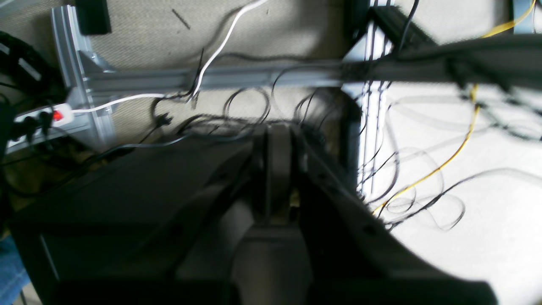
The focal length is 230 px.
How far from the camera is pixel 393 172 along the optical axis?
748 millimetres

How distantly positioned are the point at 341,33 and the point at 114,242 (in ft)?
2.205

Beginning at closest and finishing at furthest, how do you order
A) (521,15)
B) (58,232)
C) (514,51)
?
(514,51) → (58,232) → (521,15)

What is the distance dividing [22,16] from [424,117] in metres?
1.216

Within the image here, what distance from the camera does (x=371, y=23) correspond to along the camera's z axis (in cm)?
57.5

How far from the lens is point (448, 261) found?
0.844 meters

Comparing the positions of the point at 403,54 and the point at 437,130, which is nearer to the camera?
the point at 403,54

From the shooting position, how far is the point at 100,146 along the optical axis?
2.355 ft

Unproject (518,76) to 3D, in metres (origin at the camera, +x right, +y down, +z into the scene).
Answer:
(0.240, -0.077, 0.222)

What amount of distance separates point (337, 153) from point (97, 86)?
0.756 metres

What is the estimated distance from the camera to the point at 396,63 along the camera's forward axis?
0.433 metres

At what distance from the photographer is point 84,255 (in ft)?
1.030

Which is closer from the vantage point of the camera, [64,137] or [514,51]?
[514,51]

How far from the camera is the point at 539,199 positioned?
0.747 meters

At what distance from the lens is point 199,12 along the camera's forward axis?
62.4cm

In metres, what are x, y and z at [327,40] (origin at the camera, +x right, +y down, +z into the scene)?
(0.144, -0.315, 0.629)

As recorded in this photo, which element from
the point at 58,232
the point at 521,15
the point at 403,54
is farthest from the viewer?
the point at 521,15

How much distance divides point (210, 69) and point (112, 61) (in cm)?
30.5

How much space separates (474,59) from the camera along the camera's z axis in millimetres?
266

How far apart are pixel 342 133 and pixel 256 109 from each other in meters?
0.277

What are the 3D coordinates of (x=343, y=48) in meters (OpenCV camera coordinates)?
(0.187, -0.294, 0.633)

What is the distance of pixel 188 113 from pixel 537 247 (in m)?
1.299
